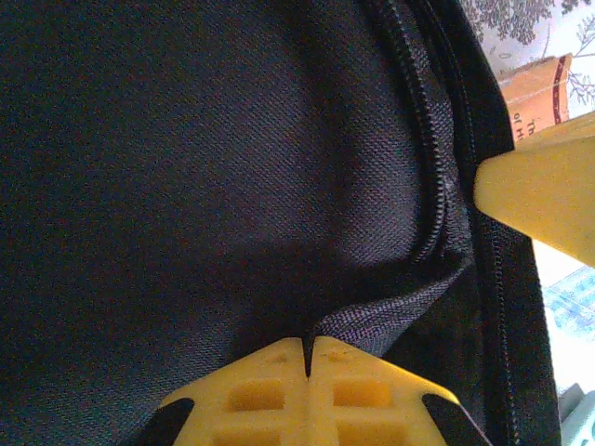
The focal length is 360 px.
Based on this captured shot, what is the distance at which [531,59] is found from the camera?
0.225 meters

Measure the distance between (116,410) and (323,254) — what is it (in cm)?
7.7

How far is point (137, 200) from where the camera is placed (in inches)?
4.25

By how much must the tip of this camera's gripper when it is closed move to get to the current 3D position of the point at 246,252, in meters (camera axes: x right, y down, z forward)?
(-0.018, -0.026, 0.017)

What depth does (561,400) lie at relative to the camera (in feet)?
0.781

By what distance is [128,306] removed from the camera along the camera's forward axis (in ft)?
0.354

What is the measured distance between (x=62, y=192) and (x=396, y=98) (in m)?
0.103

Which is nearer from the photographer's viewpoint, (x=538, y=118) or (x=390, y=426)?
(x=390, y=426)

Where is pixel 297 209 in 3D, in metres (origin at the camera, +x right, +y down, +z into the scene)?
(-0.001, -0.004, 0.112)

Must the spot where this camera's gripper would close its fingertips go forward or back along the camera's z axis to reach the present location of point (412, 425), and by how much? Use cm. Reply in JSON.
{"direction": "back", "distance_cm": 3.7}

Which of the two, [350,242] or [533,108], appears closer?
[350,242]

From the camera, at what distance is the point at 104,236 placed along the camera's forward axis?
10.7 cm

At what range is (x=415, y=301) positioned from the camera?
106 mm

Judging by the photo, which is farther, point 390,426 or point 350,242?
point 350,242

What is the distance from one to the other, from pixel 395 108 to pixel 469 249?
0.171 ft

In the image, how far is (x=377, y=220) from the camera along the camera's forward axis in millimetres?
111

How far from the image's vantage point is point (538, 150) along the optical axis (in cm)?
9.2

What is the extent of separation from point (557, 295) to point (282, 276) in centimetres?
21.5

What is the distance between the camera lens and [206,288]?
0.109 meters

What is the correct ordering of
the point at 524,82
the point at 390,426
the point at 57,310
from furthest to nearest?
the point at 524,82 → the point at 57,310 → the point at 390,426

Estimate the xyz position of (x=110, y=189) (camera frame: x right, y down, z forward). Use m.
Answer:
(-0.057, -0.010, 0.107)

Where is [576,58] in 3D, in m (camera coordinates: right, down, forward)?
(0.181, -0.109, 0.235)

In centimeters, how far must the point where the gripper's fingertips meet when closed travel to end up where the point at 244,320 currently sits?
2.6

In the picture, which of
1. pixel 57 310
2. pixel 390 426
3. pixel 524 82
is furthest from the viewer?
pixel 524 82

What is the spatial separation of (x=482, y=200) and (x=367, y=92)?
0.156ft

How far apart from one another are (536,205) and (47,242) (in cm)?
13.7

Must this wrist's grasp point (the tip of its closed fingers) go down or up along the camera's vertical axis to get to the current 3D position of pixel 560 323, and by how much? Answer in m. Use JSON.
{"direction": "down", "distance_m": 0.032}
